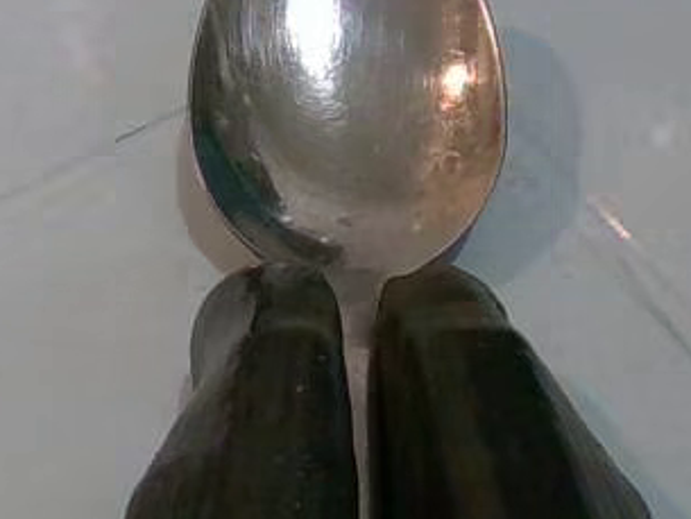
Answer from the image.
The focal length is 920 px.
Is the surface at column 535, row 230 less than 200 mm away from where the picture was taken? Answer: yep
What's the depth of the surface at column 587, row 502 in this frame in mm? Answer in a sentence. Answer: The z-distance from the camera to the surface at column 587, row 502 is 66 mm.
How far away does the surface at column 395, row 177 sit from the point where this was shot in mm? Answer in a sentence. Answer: The camera sees the surface at column 395, row 177 at a depth of 120 mm.
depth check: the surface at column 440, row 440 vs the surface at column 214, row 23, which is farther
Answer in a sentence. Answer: Of the surface at column 440, row 440 and the surface at column 214, row 23, the one with the larger depth is the surface at column 214, row 23.
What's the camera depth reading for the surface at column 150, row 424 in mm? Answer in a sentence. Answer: Relative to the camera, the surface at column 150, row 424 sits at a depth of 101 mm.
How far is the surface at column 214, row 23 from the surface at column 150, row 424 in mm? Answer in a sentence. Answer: In the real scene, the surface at column 214, row 23 and the surface at column 150, row 424 are separated by 55 mm, point to point.
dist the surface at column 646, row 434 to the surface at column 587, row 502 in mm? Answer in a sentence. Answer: The Euclidean distance from the surface at column 646, row 434 to the surface at column 587, row 502 measures 39 mm.
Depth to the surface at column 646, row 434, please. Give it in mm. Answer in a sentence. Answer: From the viewpoint of this photo, the surface at column 646, row 434 is 102 mm away.
